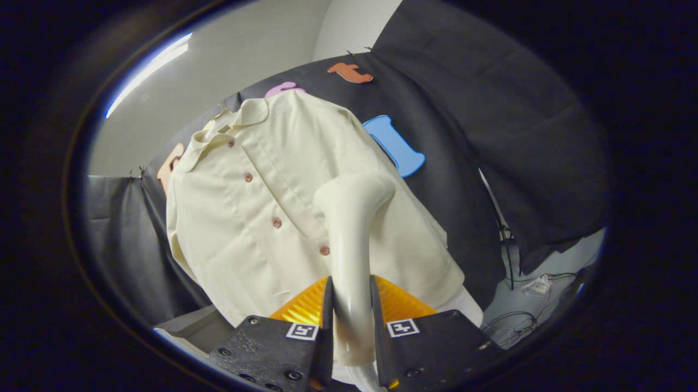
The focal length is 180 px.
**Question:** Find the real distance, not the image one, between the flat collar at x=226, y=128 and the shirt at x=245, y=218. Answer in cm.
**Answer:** About 24 centimetres.

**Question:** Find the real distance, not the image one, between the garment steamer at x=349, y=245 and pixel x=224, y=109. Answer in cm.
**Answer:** About 48 centimetres.

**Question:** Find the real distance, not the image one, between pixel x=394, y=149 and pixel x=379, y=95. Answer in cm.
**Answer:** About 39 centimetres.

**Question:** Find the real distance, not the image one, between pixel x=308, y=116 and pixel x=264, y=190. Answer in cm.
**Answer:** About 18 centimetres.

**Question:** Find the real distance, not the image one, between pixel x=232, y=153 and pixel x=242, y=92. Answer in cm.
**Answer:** About 84 centimetres.

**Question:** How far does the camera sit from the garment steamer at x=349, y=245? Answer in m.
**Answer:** About 0.14 metres.

